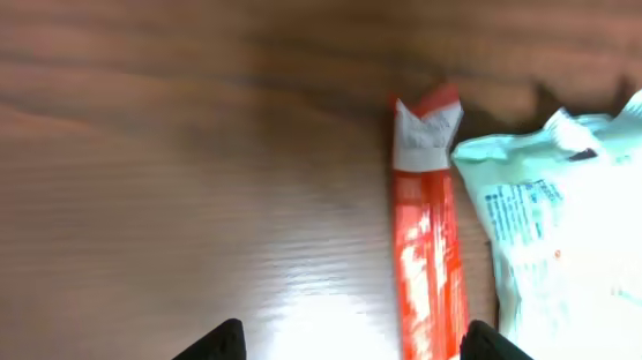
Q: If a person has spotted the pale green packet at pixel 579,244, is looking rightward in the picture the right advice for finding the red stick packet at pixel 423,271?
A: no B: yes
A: A: no
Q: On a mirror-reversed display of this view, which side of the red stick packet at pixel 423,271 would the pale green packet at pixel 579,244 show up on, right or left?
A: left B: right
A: A: left
